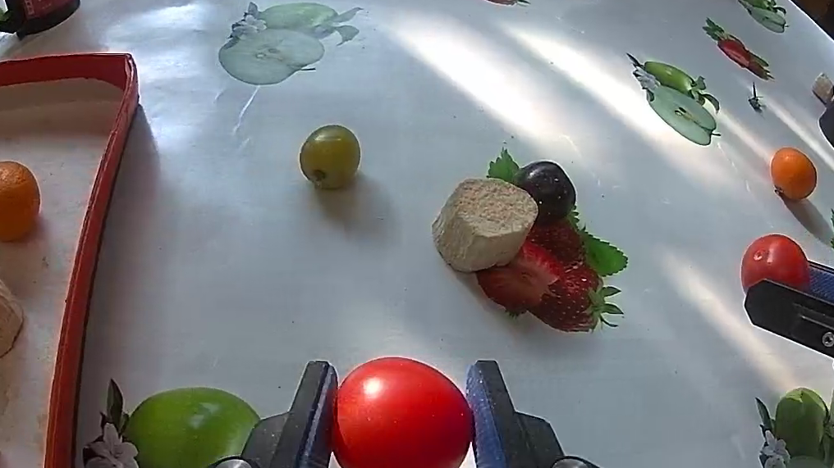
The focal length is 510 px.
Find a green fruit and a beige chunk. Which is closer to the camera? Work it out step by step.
Green fruit: pixel (181, 430), depth ≈ 15.2 cm
Beige chunk: pixel (482, 227), depth ≈ 18.4 cm
Comparison: 15.2 < 18.4
Closer: green fruit
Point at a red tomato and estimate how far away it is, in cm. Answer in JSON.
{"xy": [400, 438], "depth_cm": 9.9}
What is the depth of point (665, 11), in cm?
40.0
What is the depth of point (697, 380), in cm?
18.6
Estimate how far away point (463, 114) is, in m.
0.259
